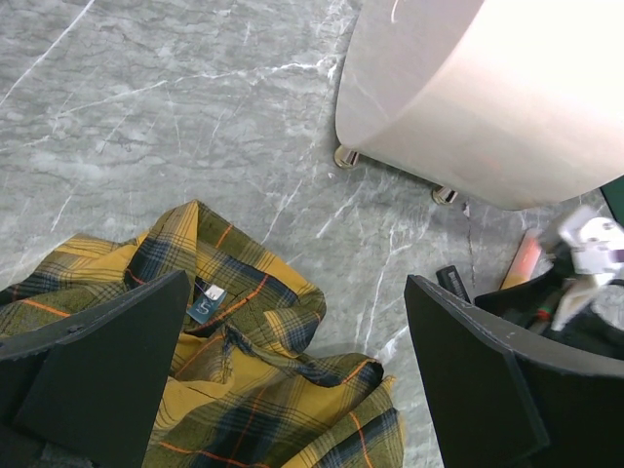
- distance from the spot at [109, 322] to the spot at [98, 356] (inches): 0.3
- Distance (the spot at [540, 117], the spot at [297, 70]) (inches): 9.7
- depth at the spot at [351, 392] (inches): 12.6
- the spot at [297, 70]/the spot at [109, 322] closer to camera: spot at [109, 322]
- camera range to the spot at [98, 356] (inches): 3.5
